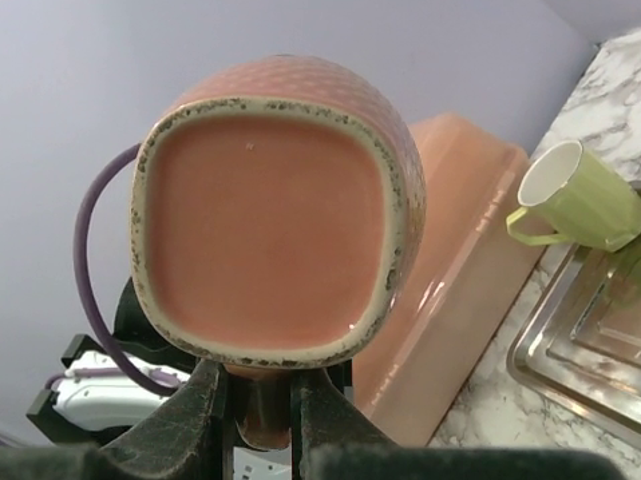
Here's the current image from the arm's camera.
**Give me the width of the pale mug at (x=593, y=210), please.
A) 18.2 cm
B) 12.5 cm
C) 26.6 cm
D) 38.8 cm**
B

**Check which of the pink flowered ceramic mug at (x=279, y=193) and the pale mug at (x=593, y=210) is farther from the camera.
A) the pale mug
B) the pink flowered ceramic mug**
A

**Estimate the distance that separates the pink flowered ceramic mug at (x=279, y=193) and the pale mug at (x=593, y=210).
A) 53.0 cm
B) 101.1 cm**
A

